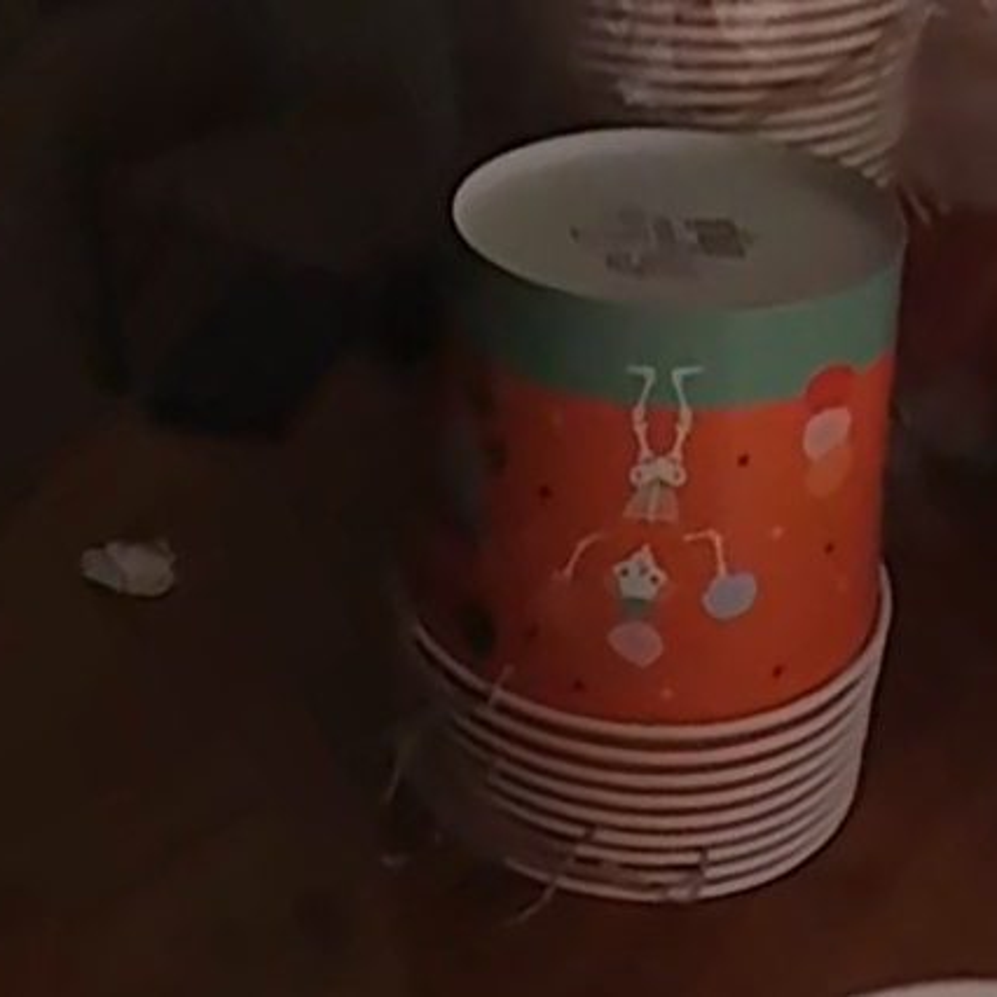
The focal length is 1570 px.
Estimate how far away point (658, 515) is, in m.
0.435
